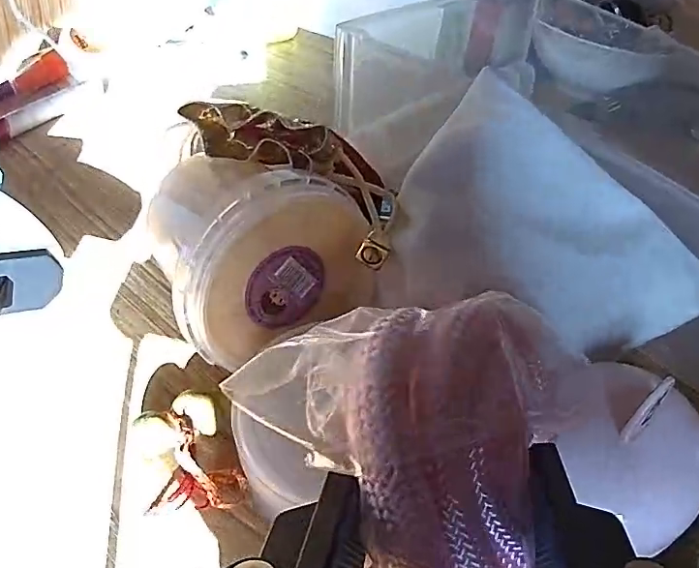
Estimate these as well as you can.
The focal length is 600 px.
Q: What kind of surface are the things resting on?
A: A wood-grain surface in bright sunlight
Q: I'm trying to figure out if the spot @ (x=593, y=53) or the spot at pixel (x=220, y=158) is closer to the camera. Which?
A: spot at pixel (x=220, y=158)
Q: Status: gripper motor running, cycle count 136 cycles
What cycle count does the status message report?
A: The status message reports a cycle count of 136 cycles.
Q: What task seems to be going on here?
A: A gripper seems to be picking up or moving a sheer pink bag from among a clutter of items.
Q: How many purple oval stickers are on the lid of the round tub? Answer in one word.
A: One
